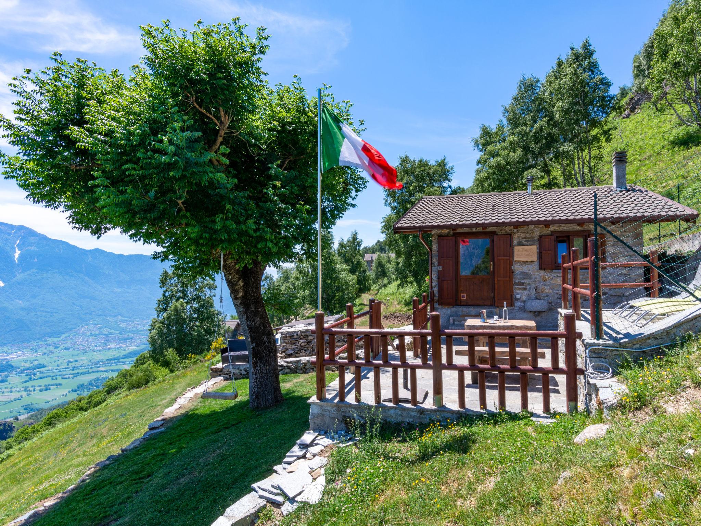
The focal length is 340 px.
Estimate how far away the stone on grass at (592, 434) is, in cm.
325.2
